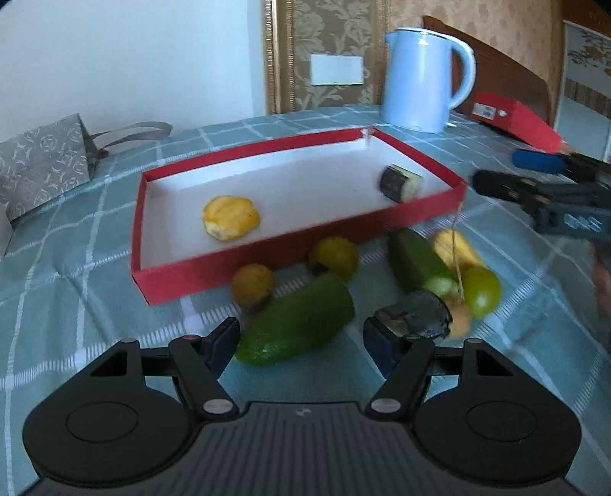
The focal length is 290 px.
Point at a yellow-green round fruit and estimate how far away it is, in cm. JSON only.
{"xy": [334, 257], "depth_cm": 18.5}
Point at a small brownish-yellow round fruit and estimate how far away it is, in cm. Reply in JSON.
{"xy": [252, 286], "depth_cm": 17.0}
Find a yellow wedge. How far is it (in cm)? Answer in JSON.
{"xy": [456, 252], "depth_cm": 19.4}
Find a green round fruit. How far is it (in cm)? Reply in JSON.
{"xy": [482, 292], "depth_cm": 15.6}
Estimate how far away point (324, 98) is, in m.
0.708
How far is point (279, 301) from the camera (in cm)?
15.5
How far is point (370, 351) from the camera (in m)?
0.122
